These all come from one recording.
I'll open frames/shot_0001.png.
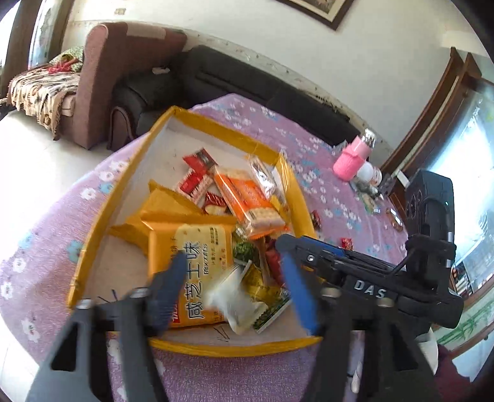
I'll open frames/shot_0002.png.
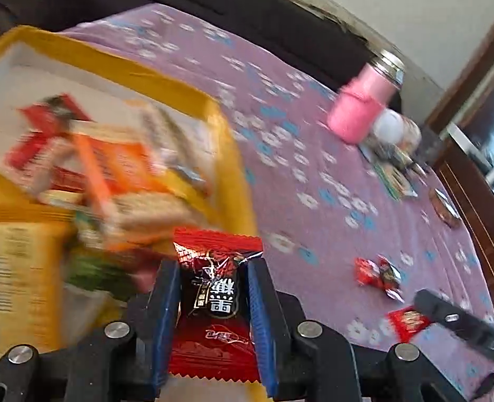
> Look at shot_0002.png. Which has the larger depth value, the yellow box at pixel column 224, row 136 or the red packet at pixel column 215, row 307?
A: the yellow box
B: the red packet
A: the yellow box
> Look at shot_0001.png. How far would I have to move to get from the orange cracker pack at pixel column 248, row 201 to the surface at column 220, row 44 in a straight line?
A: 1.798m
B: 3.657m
A: 1.798m
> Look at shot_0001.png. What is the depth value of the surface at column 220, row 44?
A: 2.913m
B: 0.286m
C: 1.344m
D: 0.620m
C: 1.344m
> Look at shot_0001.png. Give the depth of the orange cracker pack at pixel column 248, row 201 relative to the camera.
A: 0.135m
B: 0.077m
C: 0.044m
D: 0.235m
D: 0.235m
